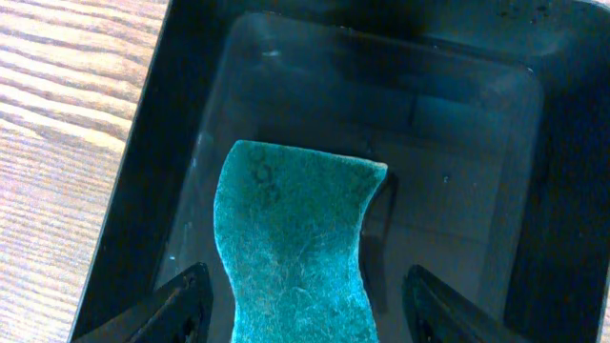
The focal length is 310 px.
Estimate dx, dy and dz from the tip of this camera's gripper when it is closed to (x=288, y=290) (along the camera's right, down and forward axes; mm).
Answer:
(-6, 13, 27)

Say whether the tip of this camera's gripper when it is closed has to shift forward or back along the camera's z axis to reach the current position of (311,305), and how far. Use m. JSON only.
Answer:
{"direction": "forward", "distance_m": 0.027}

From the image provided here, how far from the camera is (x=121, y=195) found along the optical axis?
0.121m

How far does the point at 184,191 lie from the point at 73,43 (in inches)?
4.26

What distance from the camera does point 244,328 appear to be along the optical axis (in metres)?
0.122

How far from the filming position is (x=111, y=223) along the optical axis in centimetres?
12.0

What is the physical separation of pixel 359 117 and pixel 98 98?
0.465 ft

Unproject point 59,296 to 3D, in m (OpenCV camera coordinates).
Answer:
(-0.128, 0.065, 0.159)

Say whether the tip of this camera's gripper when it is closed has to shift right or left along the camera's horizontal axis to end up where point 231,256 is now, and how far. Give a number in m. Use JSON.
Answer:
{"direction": "left", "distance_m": 0.030}

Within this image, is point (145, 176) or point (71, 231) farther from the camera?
point (71, 231)

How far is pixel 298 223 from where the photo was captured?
125 millimetres

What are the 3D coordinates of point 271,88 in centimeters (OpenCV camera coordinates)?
(-1.9, -4.3, 16.0)

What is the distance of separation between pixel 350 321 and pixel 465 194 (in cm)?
8.3

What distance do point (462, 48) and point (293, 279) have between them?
0.138 meters

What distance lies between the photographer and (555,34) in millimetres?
133

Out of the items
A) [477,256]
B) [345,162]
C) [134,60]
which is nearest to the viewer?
[345,162]

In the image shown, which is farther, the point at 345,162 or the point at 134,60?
the point at 134,60

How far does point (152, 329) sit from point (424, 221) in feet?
0.414

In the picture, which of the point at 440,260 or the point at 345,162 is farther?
the point at 440,260

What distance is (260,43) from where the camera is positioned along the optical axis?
0.529 feet

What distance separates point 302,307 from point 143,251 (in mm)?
78

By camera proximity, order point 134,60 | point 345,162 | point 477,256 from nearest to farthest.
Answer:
point 345,162, point 477,256, point 134,60

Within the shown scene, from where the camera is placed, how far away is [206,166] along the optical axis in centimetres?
15.9

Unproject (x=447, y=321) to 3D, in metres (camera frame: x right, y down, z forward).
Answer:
(0.032, 0.034, 0.069)

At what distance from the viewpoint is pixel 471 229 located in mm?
150

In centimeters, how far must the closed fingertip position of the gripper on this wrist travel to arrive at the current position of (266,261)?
3.3

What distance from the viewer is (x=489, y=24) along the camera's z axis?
14.0 centimetres
